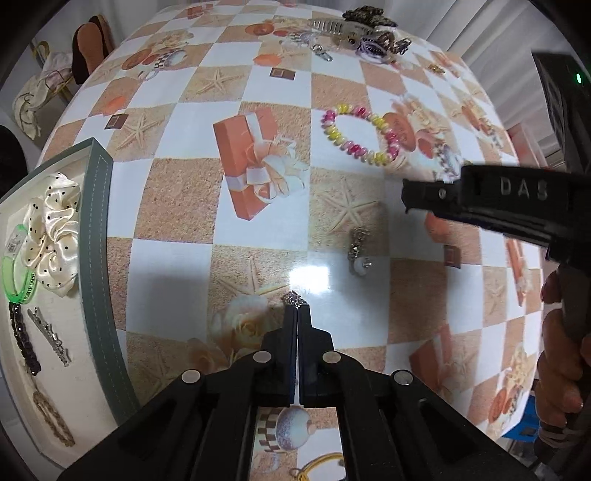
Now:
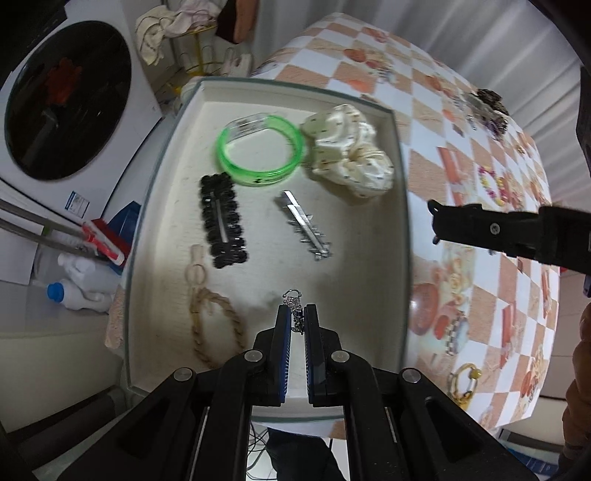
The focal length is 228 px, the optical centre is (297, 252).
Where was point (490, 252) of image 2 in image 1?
[353, 273]
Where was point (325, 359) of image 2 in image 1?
on the gripper
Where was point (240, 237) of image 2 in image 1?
[32, 351]
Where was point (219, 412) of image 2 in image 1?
on the gripper
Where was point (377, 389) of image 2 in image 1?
on the gripper
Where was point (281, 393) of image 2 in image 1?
on the gripper
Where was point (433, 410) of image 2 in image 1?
on the gripper
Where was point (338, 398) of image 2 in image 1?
on the gripper
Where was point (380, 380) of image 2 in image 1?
on the gripper
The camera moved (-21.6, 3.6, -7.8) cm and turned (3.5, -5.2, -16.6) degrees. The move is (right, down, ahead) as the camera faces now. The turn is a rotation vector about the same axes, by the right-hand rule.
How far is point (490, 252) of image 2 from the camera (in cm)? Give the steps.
Match in image 1: (353, 273)
Lens distortion: too large to triangulate
Depth ≈ 22.7 cm
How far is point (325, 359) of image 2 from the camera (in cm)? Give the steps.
Match in image 1: it moves with the camera, so can't triangulate
Depth ≈ 8.0 cm
